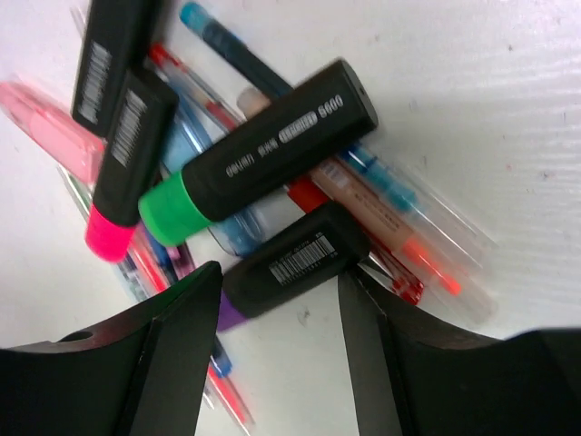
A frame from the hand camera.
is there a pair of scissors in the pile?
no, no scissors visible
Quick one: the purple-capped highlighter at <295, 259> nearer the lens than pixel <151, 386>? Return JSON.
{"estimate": false}
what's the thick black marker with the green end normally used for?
highlighting text
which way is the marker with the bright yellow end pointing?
None of the markers has a bright yellow end; the ends you can see are green, pink and purple.
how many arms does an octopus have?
eight
